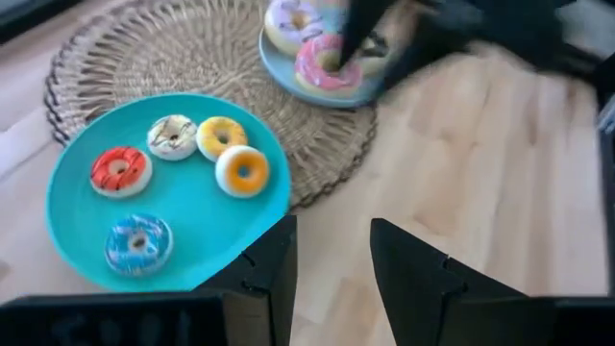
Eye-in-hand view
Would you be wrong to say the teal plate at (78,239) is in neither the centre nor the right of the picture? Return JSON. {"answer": "no"}
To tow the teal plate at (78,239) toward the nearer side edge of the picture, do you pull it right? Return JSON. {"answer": "no"}
